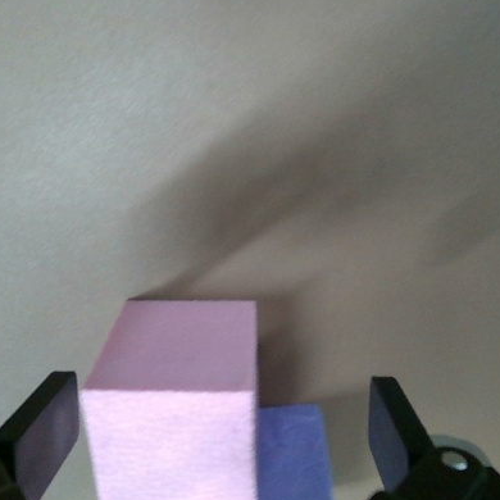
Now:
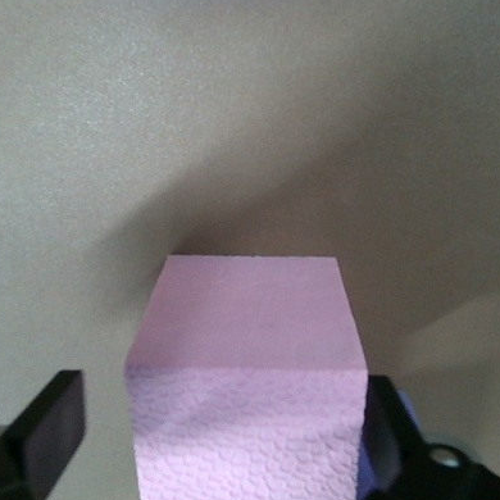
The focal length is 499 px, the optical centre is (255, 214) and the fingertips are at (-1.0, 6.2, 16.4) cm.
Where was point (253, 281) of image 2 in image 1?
[186, 322]
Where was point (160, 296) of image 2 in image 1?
[115, 335]
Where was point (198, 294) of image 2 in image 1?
[143, 333]
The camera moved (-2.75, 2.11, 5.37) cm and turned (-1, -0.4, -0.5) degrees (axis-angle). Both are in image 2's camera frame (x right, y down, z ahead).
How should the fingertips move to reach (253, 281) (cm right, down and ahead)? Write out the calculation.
Same point in image 1: (186, 322)
Lens distortion: small
Without the rotation = (186, 322) rotated by (1, 0.4, 0.5) degrees = (189, 312)
Parallax in x = 189 - 253 = -64 px
Pixels from centre = 189 - 255 = -66 px
Depth = (focal length * move right - pixels from centre * move ahead) / parallax = (499 * (-2.75) - (-66) * 5.37) / (-64) = (-1372.25 - (-354.42)) / (-64) = -1017.83 / (-64) = 15.9 cm
Right of the camera = (x - centre x) * depth / focal length = (253 - 255) * 15.9 / 499 = -0.1 cm
Down from the camera = (y - centre y) * depth / focal length = (281 - 214) * 15.9 / 499 = 2.1 cm
From the fingertips = (right, down, depth) - fingertips = (-0.1, 2.1, 15.9) - (-1.0, 6.2, 16.4) = (0.9, -4.1, -0.5) cm
Between the fingers? no
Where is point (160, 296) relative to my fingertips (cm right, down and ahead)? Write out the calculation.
Same point in image 1: (115, 335)
Lens distortion: small
Without the rotation = (115, 335) rotated by (1, 0.4, 0.5) degrees = (118, 324)
Parallax in x = 118 - 160 = -42 px
Pixels from centre = 118 - 255 = -137 px
Depth = (focal length * move right - pixels from centre * move ahead) / parallax = (499 * (-2.75) - (-137) * 5.37) / (-42) = (-1372.25 - (-735.69)) / (-42) = -636.56 / (-42) = 15.2 cm
Right of the camera = (x - centre x) * depth / focal length = (160 - 255) * 15.2 / 499 = -2.9 cm
Down from the camera = (y - centre y) * depth / focal length = (296 - 214) * 15.2 / 499 = 2.5 cm
From the fingertips = (right, down, depth) - fingertips = (-2.9, 2.5, 15.2) - (-1.0, 6.2, 16.4) = (-1.9, -3.7, -1.2) cm
Between the fingers? no
